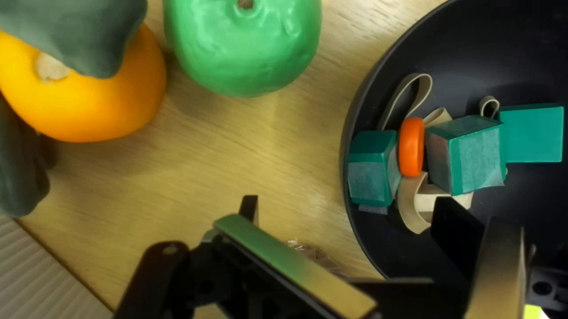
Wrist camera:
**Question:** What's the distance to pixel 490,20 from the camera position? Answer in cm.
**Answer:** 18.3 centimetres.

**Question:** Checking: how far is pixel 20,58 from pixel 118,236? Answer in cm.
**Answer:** 12.4 centimetres.

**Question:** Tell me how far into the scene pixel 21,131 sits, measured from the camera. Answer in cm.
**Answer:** 16.4 centimetres.

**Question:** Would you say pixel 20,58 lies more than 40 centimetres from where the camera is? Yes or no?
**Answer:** No.

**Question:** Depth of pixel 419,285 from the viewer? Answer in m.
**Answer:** 0.086 metres.

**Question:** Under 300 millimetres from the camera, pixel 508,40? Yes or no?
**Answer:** Yes.

